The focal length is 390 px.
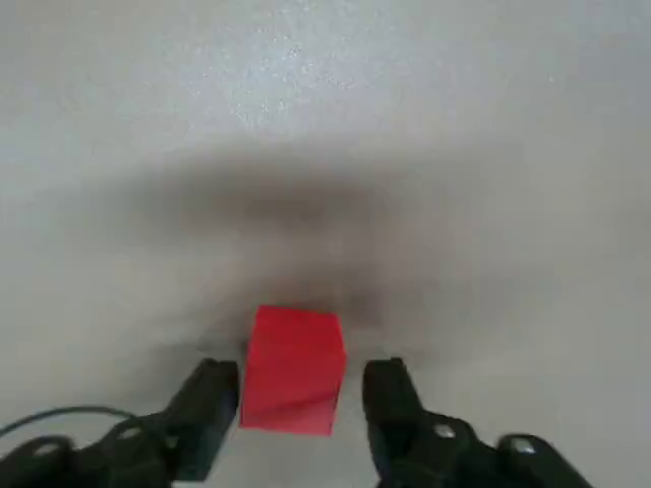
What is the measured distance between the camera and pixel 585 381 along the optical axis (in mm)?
189

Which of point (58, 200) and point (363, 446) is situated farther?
point (363, 446)

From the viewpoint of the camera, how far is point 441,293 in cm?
17.0

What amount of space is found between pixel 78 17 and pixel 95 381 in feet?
0.461

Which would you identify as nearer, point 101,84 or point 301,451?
point 101,84

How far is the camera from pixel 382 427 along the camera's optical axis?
0.341 feet

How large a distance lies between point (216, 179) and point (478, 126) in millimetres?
103

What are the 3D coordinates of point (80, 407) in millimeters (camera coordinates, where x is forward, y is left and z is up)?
(170, 108, -69)

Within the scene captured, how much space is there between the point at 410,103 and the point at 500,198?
0.178ft

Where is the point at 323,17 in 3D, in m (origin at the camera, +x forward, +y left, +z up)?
(0.137, 0.002, 0.081)

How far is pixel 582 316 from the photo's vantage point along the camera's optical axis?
17.9cm

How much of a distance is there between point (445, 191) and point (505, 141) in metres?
0.030

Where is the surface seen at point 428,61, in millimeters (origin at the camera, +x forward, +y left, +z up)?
(144, -37, 69)

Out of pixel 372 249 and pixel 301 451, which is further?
pixel 301 451

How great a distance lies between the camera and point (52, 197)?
0.478ft

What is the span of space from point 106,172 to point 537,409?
0.218 meters

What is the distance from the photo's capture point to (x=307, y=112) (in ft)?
0.476

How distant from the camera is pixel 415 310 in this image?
171 mm

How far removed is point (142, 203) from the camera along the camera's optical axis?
149 millimetres

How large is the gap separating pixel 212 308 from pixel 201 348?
19 millimetres

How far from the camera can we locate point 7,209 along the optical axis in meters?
0.146
